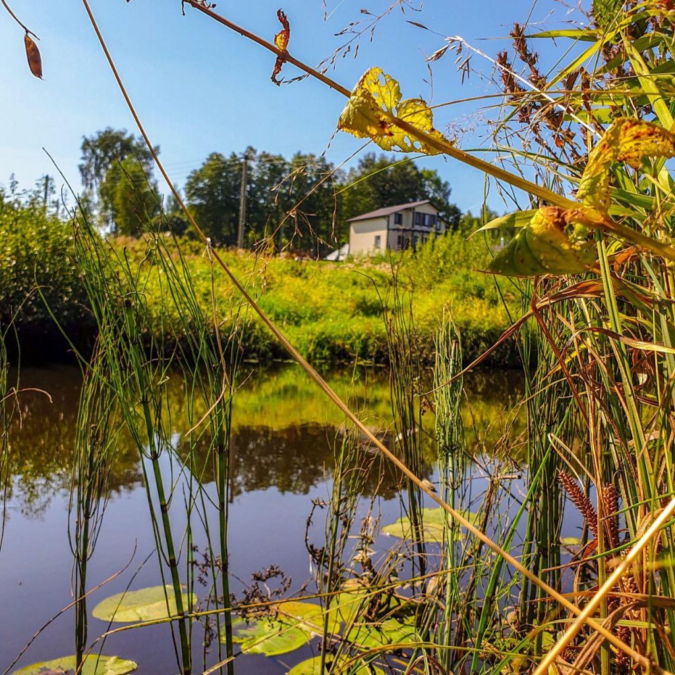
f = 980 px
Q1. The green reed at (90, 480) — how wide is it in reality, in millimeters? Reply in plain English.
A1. Edge to edge, the green reed at (90, 480) spans 68 millimeters.

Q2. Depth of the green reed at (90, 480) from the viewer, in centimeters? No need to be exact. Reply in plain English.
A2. The green reed at (90, 480) has a depth from the camera of 203 centimeters.

